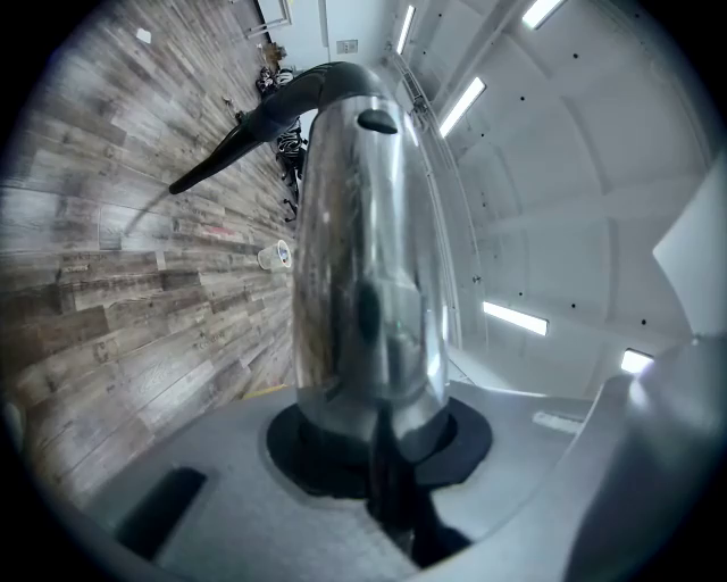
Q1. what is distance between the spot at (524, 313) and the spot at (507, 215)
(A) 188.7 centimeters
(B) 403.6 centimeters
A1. A

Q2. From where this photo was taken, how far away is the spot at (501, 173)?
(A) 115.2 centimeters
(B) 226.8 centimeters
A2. B

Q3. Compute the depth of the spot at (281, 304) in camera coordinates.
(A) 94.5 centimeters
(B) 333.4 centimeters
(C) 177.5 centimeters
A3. C

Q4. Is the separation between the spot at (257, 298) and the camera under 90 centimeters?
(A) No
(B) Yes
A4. A

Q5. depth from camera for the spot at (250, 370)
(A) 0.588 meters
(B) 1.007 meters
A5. B

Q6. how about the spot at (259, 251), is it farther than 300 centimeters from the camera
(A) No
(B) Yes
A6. A

